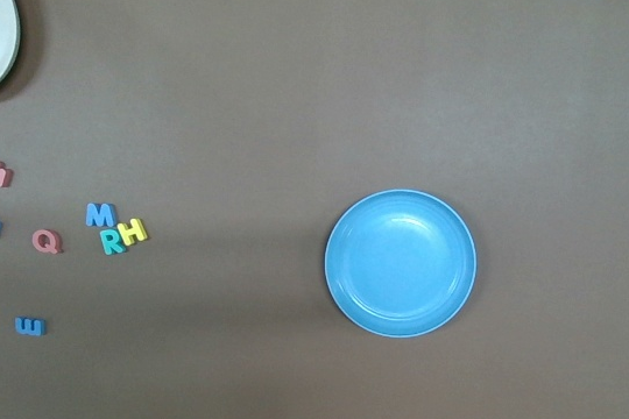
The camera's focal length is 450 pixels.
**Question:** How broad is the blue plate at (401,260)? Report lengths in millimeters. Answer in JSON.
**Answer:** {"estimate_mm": 197}

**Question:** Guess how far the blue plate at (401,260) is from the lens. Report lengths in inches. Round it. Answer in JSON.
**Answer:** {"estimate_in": 24}

